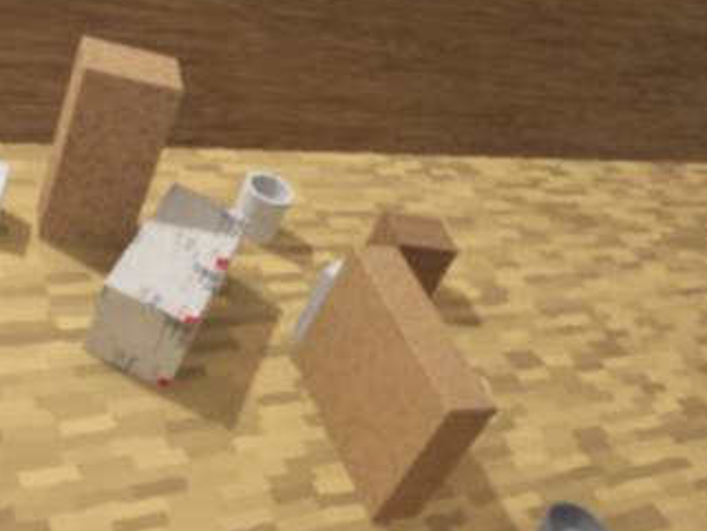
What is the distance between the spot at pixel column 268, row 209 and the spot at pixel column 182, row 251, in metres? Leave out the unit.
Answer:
0.117
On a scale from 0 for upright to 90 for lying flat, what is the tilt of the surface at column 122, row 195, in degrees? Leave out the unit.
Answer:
0
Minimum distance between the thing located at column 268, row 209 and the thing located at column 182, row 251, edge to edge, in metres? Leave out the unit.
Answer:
0.048
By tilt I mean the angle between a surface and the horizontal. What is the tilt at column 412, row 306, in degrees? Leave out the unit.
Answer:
0
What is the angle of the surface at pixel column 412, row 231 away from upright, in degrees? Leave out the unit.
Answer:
90
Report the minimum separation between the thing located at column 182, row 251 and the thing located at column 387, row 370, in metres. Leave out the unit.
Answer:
0.058
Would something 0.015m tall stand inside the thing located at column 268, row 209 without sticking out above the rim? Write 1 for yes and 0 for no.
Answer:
1
